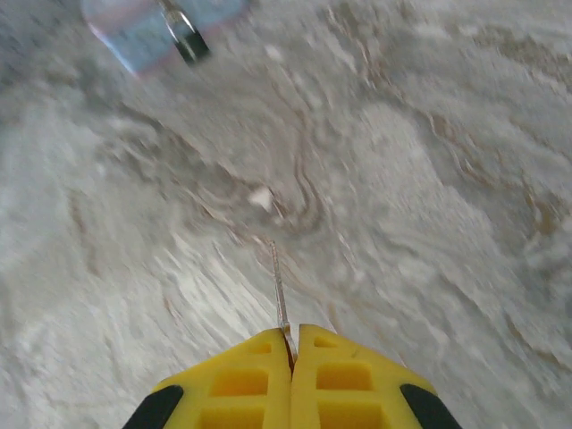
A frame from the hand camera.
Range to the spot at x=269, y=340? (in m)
About 0.084 m.
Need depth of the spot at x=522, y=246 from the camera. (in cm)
About 21.5 cm.
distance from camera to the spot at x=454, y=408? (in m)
About 0.189 m.
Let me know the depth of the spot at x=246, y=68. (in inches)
About 14.8 in.
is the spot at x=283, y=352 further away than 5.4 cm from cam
Yes.
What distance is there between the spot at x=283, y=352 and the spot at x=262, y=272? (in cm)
About 18.6 cm.
